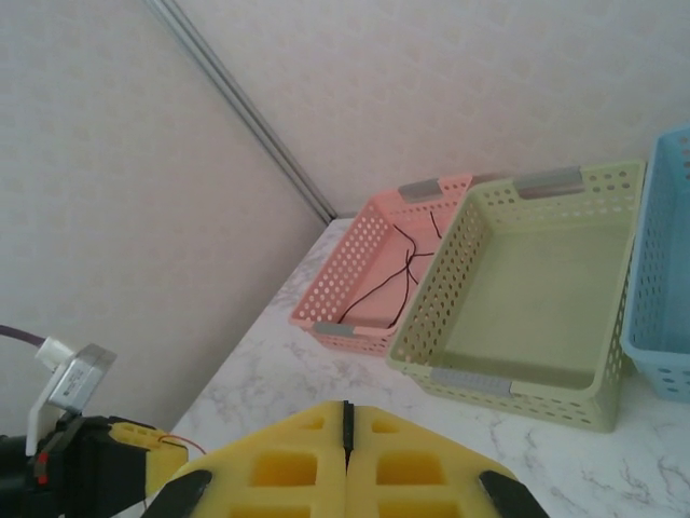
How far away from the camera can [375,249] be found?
758mm

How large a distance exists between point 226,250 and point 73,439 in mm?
610

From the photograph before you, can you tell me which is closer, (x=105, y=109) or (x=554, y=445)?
(x=554, y=445)

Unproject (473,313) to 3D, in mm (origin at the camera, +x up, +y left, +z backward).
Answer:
(-65, -163, -537)

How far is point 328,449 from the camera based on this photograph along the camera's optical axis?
0.070 metres

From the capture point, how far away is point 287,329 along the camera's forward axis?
2.539 ft

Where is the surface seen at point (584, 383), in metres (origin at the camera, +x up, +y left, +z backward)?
(-0.115, -0.227, -0.399)

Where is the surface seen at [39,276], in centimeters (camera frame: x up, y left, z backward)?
(-2.3, 48.9, -67.4)

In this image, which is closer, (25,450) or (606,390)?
(25,450)

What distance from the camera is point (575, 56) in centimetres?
47.8

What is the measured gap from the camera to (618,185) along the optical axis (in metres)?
0.475

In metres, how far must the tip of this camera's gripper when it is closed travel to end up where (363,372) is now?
0.506

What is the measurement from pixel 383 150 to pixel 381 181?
0.087 m

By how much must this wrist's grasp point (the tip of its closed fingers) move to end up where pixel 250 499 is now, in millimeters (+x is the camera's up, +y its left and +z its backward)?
(3, 13, 35)

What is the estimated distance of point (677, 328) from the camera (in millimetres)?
386

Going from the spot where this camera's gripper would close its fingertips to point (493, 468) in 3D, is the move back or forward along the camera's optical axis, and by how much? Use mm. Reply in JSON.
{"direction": "back", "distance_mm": 29}

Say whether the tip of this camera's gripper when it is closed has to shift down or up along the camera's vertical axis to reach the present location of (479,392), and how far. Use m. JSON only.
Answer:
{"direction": "down", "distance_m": 0.081}

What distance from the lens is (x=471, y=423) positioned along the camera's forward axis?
1.446 ft

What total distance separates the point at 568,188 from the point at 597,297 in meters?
0.145

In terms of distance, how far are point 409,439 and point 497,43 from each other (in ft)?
1.828

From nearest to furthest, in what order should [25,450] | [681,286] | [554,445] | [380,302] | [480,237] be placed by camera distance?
[25,450]
[554,445]
[681,286]
[480,237]
[380,302]

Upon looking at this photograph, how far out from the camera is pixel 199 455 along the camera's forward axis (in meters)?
0.664

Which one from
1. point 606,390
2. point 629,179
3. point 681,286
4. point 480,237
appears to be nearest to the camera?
point 606,390

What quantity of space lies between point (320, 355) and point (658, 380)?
0.443m

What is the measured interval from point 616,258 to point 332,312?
395mm

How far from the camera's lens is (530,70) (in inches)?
20.36

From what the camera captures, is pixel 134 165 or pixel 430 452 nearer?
pixel 430 452
